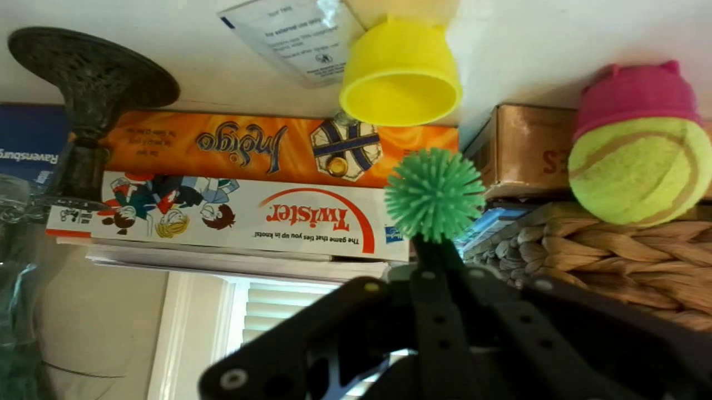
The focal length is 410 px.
the surface at 173,301 compared to the surface at 508,104, nearer - The surface at 508,104
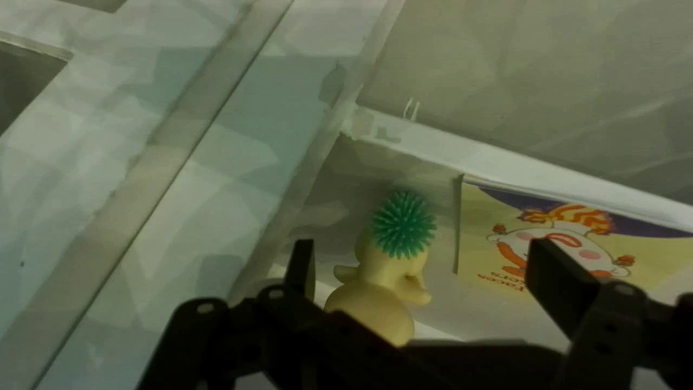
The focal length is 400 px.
the surface at 173,24 compared to the surface at 451,108, nearer - The surface at 173,24
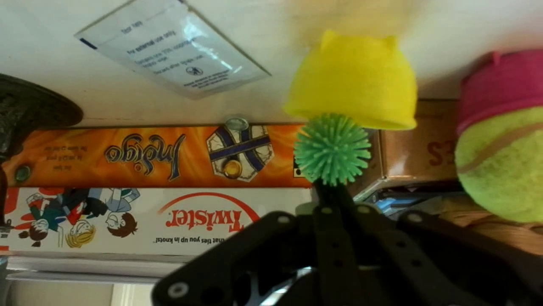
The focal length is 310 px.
the surface at 188,290 compared to the surface at 346,18, nearer - The surface at 188,290
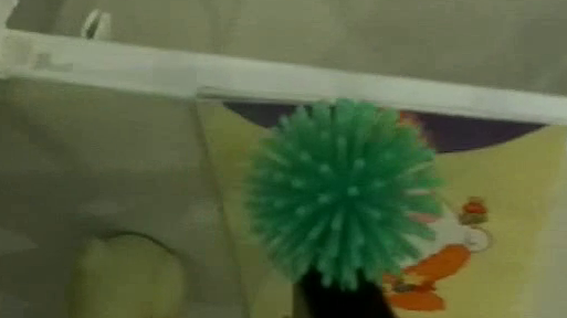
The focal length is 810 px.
the surface at 528,11 compared to the surface at 412,117, nearer - The surface at 412,117
